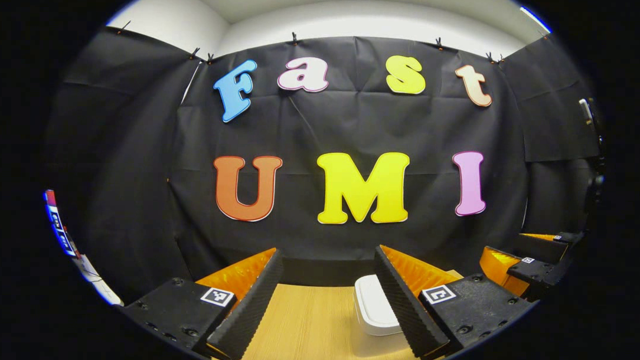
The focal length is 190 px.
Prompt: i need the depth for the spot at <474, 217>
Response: In this image, the depth of the spot at <474, 217> is roughly 56.8 centimetres.

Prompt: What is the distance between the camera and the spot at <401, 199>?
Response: Looking through the camera, the spot at <401, 199> is about 64.2 centimetres away.

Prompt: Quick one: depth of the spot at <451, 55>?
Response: The distance between the lens and the spot at <451, 55> is 60.4 centimetres.

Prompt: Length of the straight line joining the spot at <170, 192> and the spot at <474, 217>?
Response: The distance separating the spot at <170, 192> and the spot at <474, 217> is roughly 126.3 centimetres.

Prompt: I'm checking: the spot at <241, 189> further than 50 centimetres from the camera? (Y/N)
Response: Y

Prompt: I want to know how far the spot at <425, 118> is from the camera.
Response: From where the picture was taken, the spot at <425, 118> is about 64.4 centimetres away.

